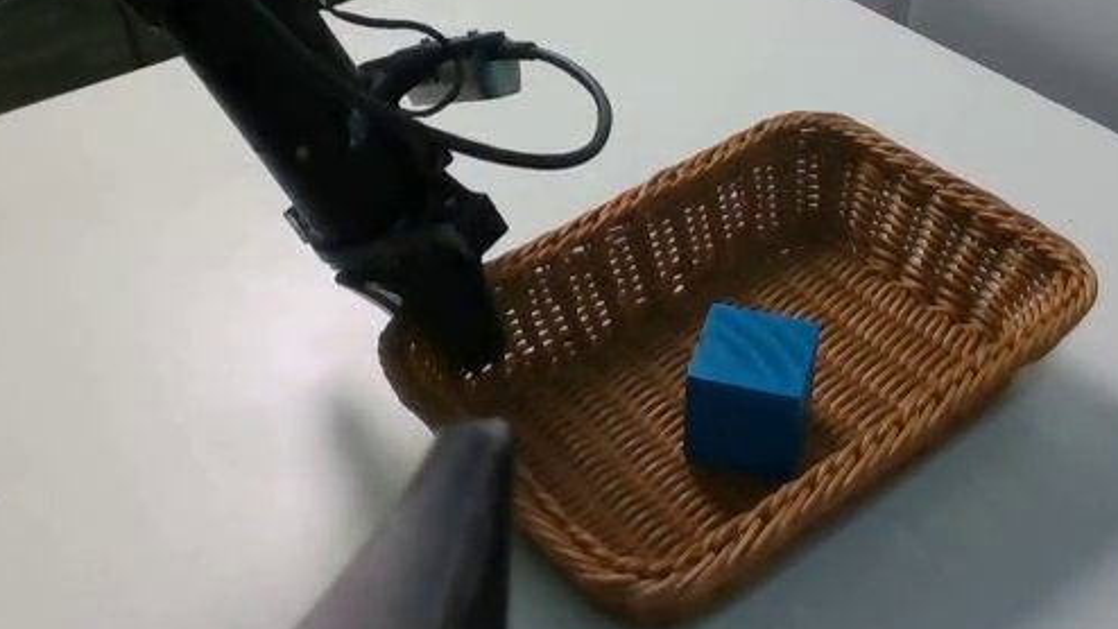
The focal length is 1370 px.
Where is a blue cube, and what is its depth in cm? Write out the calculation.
Location: (752, 390)
Endpoints: (734, 473), (764, 311)
Span in the image = √((764 − 734)² + (473 − 311)²) = 165 px
Physical span ≈ 7.2 cm
Distance = focal length × physical span / span in the image = 1370 × 7.2 / 165 = 59.8 cm
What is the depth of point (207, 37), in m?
0.523
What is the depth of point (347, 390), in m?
0.671
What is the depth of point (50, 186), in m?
0.814
